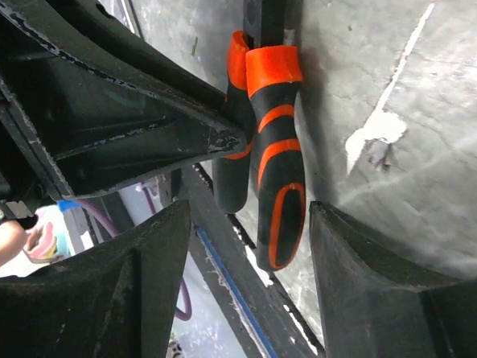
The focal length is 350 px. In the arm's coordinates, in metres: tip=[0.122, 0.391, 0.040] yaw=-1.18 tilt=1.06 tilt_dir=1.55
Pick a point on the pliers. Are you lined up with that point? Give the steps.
Pliers: pixel (264, 68)
Where the gripper would land, going straight down: (297, 189)
Gap right in the picture ≈ 0.003 m
Gap up in the picture ≈ 0.059 m
Picture right, in the arm's axes = (cos(yaw), sin(yaw)) = (cos(-1.18), sin(-1.18)) = (0.381, -0.925)
Picture up, in the arm's axes = (-sin(yaw), cos(yaw)) = (0.925, 0.381)
Move = gap right × picture right + gap up × picture up = 0.003 × (0.381, -0.925) + 0.059 × (0.925, 0.381) = (0.056, 0.020) m
Target = tip + move = (0.122, 0.391) + (0.056, 0.020) = (0.178, 0.411) m
Distance to move = √(0.056² + 0.020²) = 0.059 m
Lined up (within 0.02 m)? 0.059 ≥ 0.02, so no
